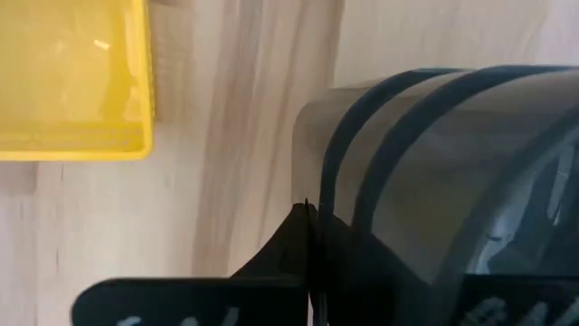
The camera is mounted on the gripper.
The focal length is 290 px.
Point (182, 184) is how far from the camera (centimetres)?
22.1 cm
How far back from the lens is point (173, 116) (centimetres)?
20.8 cm
Straight-line distance, point (52, 198) to point (52, 254) (centimetres)?
4.5 cm
In this picture, how far from the camera is point (52, 254) (centimetres)?
21.8 cm
Range to point (175, 294) (centimetres)?
3.4 cm
How far into the scene is point (368, 256), counting from the camera (centimetres)?
6.6 cm
Depth to point (93, 152), please. (Unit: centimetres)
15.4 cm
In this photo, does point (52, 198) lie less than 10 cm from the point the shot was taken from?
no
